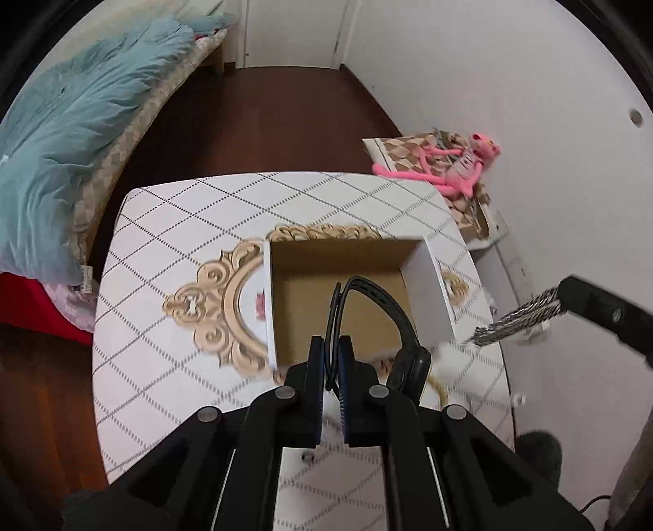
(1) Does the surface at x=135, y=195 lie farther from the camera than the surface at x=409, y=121?
1: Yes 2: No
Solution: 2
(2) How far off is the surface at x=187, y=149 from whoever took this picture?
1: 669 mm 2: 963 mm
Solution: 2
(3) which is deeper the surface at x=439, y=173 or the surface at x=307, y=289
1: the surface at x=439, y=173 2: the surface at x=307, y=289
Solution: 1
(4) Of the surface at x=312, y=135 and the surface at x=432, y=263, which is a longer way from the camera?
1: the surface at x=312, y=135 2: the surface at x=432, y=263
Solution: 1
(5) Report the point-to-point distance between the surface at x=187, y=149 and the surface at x=135, y=195.
1: 893 mm 2: 562 mm
Solution: 1
